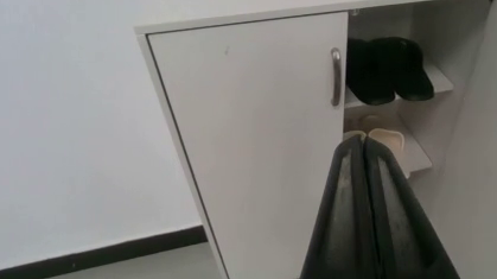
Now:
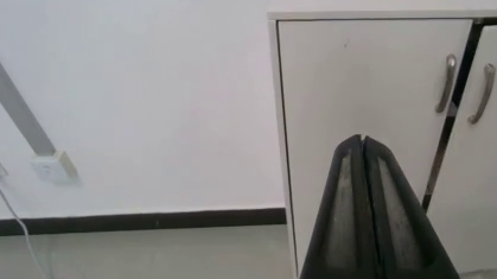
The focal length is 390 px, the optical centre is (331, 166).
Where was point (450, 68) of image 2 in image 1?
[336, 61]
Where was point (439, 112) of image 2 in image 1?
[335, 105]
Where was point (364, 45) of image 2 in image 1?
[246, 49]
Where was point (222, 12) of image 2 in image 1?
[101, 30]
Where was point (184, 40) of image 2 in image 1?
[64, 65]
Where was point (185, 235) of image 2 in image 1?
[109, 272]
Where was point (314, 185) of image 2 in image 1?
[228, 197]
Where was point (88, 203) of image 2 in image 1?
out of view
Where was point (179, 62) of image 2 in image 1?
[63, 89]
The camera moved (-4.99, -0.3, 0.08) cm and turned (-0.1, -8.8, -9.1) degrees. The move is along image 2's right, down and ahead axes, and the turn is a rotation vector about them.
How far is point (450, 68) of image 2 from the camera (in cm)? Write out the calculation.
In image 1: (336, 61)
Lens distortion: small
Corrected for the turn = (336, 61) rotated by (0.1, 8.8, 9.1) degrees = (413, 65)
Disparity in x = 413 - 450 = -37 px
Pixels from centre = 413 - 331 = 82 px
Depth = (focal length * move right - pixels from centre * move ahead) / disparity = (390 * (-4.99) - 82 * 0.08) / (-37) = (-1946.1 - 6.56) / (-37) = -1952.66 / (-37) = 52.8 cm
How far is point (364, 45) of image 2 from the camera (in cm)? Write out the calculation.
In image 1: (246, 49)
Lens distortion: small
Corrected for the turn = (246, 49) rotated by (0.1, 8.8, 9.1) degrees = (326, 43)
Disparity in x = 326 - 364 = -38 px
Pixels from centre = 326 - 331 = -5 px
Depth = (focal length * move right - pixels from centre * move ahead) / disparity = (390 * (-4.99) - (-5) * 0.08) / (-38) = (-1946.1 - (-0.4)) / (-38) = -1945.7 / (-38) = 51.2 cm
